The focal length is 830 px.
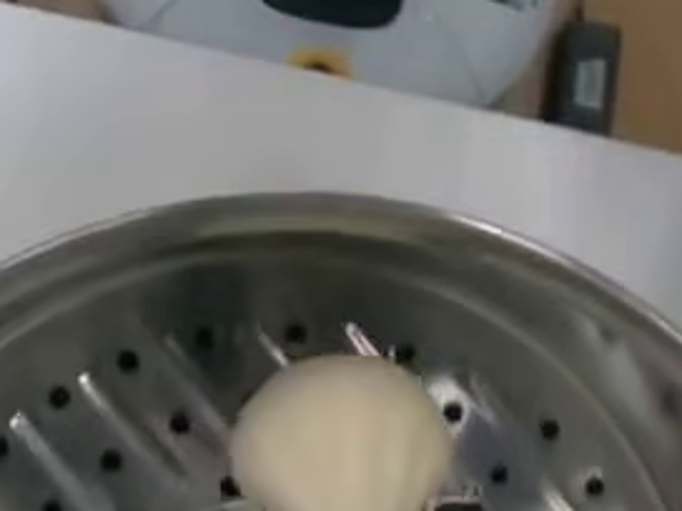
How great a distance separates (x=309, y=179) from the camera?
1.364 ft

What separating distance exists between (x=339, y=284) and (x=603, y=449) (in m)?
0.101

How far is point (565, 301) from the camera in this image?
0.733ft

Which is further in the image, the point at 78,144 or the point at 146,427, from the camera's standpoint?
the point at 78,144

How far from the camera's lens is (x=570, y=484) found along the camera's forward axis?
0.268 metres

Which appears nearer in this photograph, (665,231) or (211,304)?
(211,304)

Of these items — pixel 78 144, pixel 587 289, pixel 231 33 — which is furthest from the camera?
pixel 231 33

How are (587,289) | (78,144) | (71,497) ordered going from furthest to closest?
1. (78,144)
2. (71,497)
3. (587,289)

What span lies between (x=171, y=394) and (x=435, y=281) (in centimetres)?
8.9

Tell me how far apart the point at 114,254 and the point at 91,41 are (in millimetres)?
247

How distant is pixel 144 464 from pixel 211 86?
22.3cm

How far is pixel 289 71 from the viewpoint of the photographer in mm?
422

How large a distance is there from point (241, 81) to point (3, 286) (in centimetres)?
25.7

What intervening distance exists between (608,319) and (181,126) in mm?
260

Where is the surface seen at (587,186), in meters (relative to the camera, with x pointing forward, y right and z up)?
(0.439, 0.128, 0.035)

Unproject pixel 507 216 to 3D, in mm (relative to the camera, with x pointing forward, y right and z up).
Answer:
(430, 85, 19)

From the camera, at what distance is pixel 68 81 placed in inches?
15.78

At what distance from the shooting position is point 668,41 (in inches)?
51.77

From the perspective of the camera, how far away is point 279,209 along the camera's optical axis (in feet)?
0.633

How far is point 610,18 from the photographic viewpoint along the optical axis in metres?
1.301

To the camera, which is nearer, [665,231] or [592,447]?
[592,447]

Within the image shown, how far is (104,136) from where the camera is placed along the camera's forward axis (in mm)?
400

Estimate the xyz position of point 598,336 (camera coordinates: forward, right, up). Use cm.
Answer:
(23.8, 7.3, -2.4)
